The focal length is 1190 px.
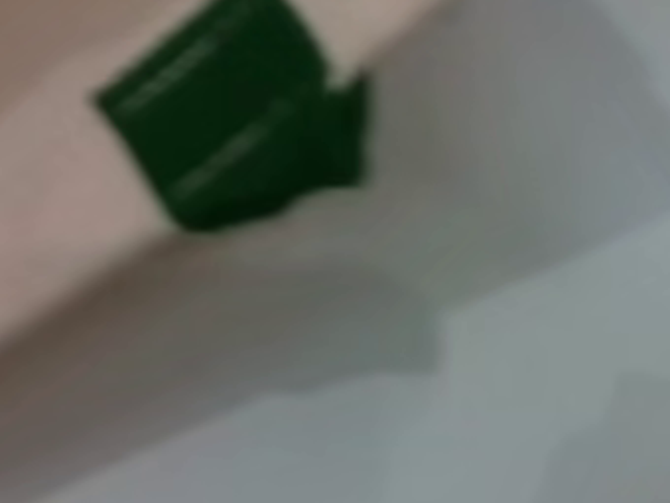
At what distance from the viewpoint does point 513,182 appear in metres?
0.258

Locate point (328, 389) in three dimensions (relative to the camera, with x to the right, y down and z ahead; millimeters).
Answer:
(-1, 28, 242)

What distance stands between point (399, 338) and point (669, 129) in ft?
0.248

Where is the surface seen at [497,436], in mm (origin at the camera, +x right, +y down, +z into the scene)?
(32, 37, 235)

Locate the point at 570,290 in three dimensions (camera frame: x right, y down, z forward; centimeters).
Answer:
(4.9, 0.8, 24.6)

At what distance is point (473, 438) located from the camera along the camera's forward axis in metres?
0.235

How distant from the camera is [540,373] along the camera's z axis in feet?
0.784

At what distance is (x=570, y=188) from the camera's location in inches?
10.07

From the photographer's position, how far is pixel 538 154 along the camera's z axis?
0.260m

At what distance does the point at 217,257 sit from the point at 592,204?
8.1 centimetres

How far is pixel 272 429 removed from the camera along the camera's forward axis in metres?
0.240

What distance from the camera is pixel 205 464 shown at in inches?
9.38

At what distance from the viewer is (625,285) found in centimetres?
24.5

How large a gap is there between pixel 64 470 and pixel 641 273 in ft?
0.408

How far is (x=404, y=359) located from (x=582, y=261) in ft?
0.140

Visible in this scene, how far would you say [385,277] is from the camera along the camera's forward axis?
251 millimetres

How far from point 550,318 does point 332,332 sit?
0.045m

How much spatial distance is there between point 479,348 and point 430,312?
13mm
